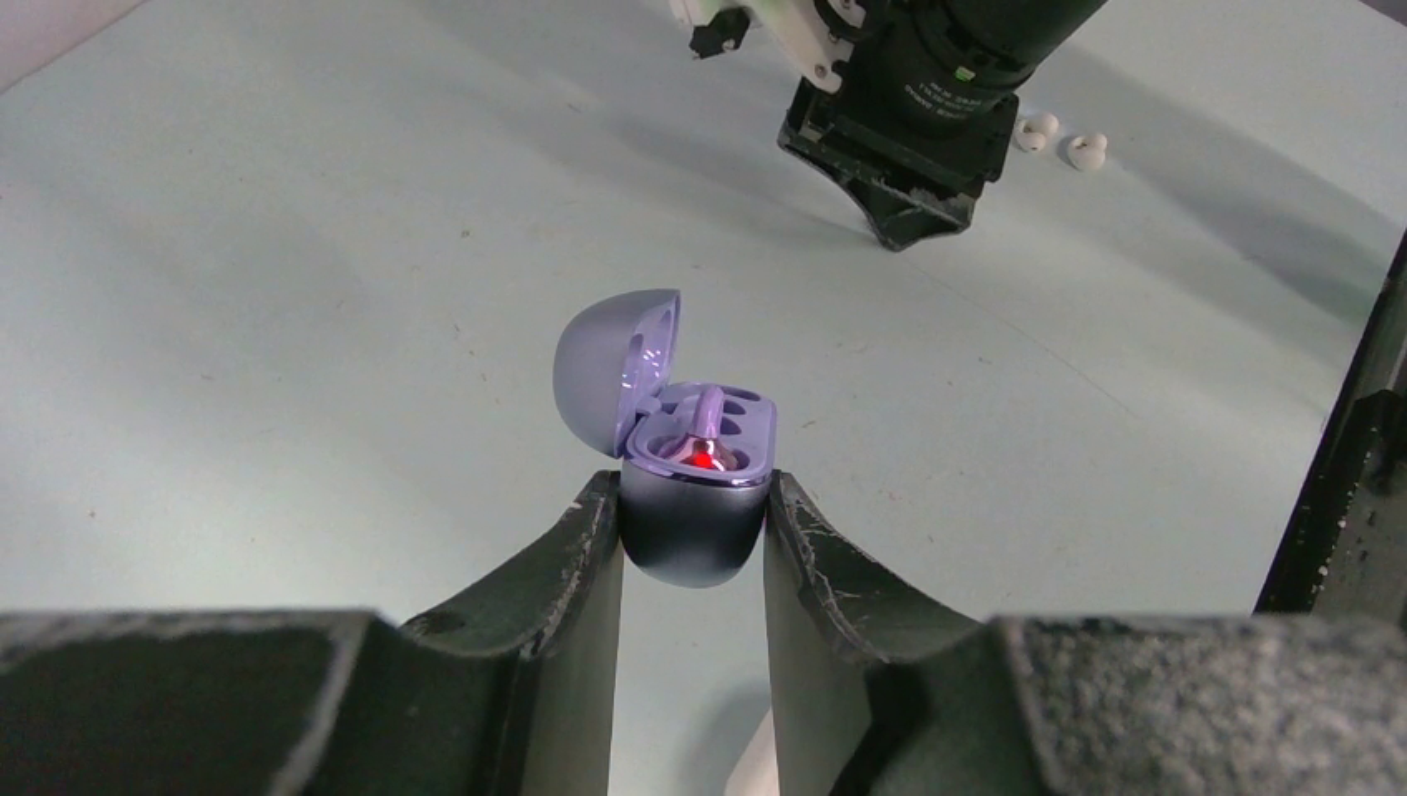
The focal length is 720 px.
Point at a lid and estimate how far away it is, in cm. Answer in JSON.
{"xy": [613, 364], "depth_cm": 12.8}
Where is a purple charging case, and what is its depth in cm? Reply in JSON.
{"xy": [691, 509], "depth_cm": 12.2}
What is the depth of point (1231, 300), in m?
0.434
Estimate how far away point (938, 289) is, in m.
0.412
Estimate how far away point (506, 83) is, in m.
0.427
